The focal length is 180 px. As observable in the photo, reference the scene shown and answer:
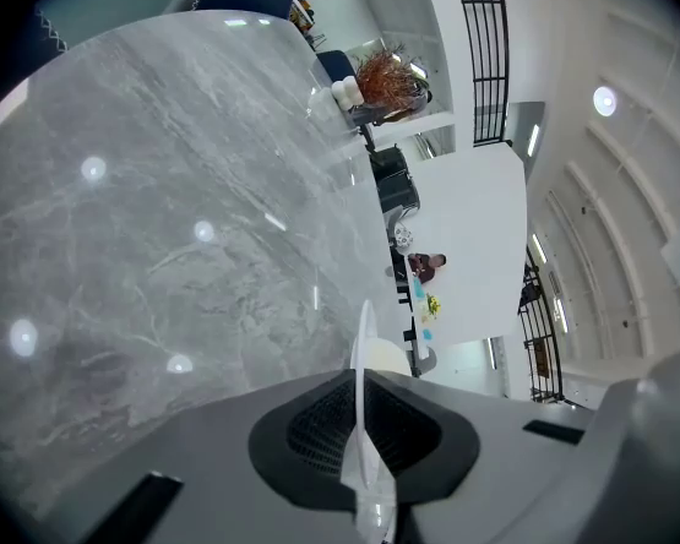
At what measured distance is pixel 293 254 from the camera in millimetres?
150

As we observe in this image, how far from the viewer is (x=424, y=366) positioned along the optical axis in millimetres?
1774

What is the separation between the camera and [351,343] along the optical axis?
8.07 inches

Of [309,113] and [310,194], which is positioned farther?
[309,113]

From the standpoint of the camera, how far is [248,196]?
11.7 cm

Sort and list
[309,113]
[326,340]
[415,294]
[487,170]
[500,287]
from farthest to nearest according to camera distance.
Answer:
1. [487,170]
2. [500,287]
3. [415,294]
4. [309,113]
5. [326,340]

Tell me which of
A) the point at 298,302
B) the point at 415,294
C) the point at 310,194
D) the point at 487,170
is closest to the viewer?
the point at 298,302

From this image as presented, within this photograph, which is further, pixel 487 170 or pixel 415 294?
pixel 487 170

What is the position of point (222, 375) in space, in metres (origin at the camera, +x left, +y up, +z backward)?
(0.057, -0.049, -0.075)

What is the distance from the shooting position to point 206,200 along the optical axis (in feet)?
0.29

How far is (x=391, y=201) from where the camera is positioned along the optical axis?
2.93 metres

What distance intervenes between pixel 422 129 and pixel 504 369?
5.50 metres

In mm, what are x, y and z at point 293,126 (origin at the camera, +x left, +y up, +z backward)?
(60, 179, -195)

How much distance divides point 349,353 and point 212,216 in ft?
0.59

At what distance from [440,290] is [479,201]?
1933 millimetres

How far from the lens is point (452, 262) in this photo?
2.75m

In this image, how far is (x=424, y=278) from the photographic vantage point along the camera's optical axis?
8.801 ft

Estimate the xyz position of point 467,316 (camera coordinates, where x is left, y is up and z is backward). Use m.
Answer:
(-1.992, -0.696, -2.471)

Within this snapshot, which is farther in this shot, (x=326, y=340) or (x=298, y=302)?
(x=326, y=340)

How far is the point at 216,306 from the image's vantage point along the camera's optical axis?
8.3 centimetres

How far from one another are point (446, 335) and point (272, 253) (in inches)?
122.72

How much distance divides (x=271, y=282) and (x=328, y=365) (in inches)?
3.58

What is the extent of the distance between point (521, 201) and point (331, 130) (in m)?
4.18
